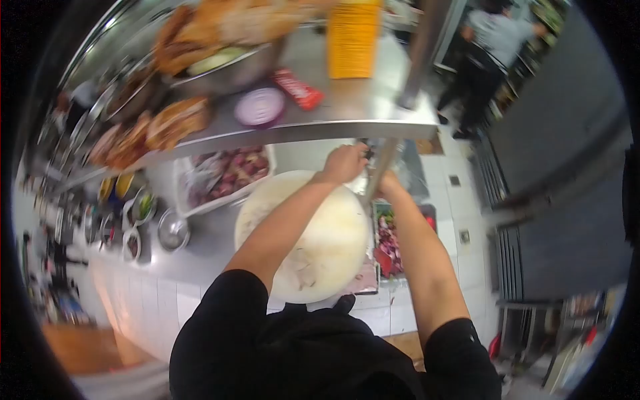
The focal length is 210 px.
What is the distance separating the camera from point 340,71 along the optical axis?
21.1cm

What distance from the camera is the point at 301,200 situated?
0.402 metres

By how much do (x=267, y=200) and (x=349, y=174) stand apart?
235mm

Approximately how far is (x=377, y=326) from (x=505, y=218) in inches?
49.20

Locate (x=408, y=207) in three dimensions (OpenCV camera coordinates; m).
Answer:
(0.175, 0.025, 0.407)

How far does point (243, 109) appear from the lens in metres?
0.189

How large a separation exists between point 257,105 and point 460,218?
1790 mm

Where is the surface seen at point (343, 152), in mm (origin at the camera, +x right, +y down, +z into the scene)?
(40, -100, 466)

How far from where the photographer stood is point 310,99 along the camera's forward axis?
203 mm

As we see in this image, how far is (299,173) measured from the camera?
1.917ft

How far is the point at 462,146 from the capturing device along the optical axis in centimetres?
162.5

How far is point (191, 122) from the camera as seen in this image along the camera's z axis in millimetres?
191

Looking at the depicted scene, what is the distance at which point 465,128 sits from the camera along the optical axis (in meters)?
1.548

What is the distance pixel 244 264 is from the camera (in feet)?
1.025

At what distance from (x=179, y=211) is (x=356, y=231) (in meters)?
0.577

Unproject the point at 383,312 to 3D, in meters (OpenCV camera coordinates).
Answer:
(0.389, 0.790, 1.187)
